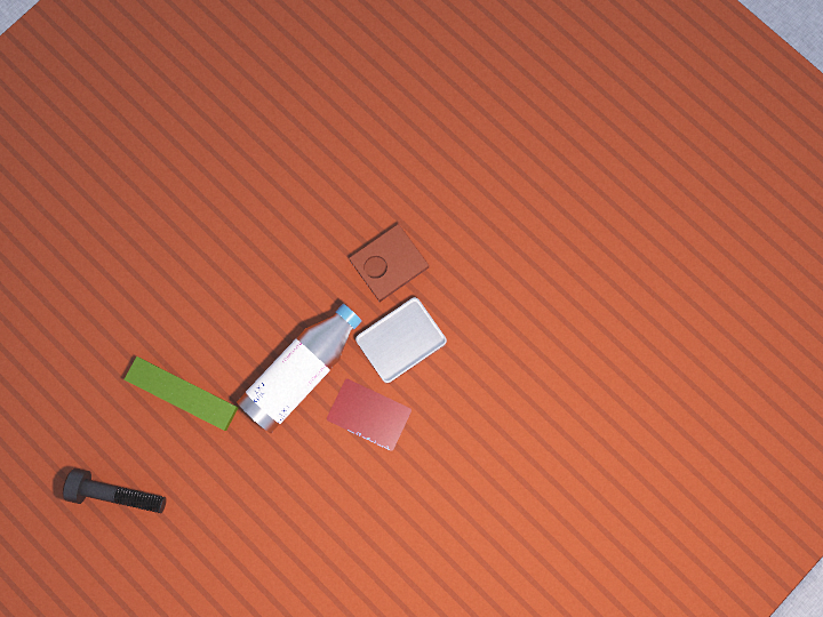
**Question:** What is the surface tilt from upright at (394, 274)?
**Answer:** about 90 deg

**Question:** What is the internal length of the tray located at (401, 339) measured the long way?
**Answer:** about 8.5 cm

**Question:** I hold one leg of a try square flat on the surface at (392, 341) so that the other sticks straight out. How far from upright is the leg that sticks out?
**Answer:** about 0 deg

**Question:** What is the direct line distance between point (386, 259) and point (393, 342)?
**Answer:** about 9.8 cm

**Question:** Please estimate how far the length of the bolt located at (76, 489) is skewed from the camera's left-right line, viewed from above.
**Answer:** about 12 deg

